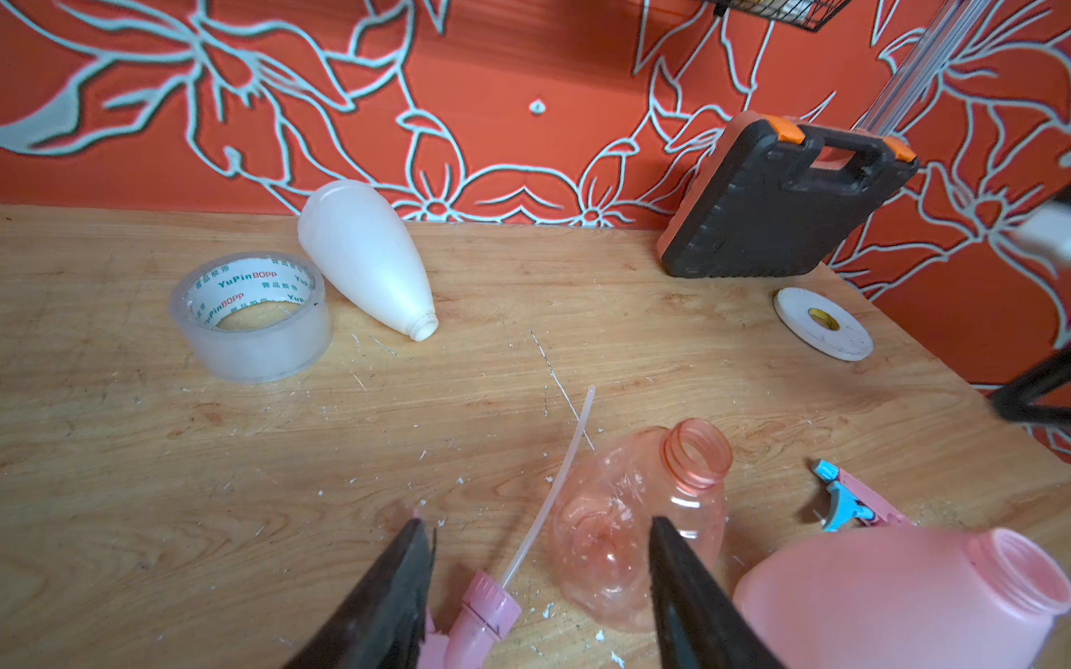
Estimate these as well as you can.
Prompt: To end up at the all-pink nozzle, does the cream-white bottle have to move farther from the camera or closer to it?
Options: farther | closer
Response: closer

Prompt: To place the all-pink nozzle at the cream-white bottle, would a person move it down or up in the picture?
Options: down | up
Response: up

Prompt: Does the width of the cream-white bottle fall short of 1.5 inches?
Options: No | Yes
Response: No

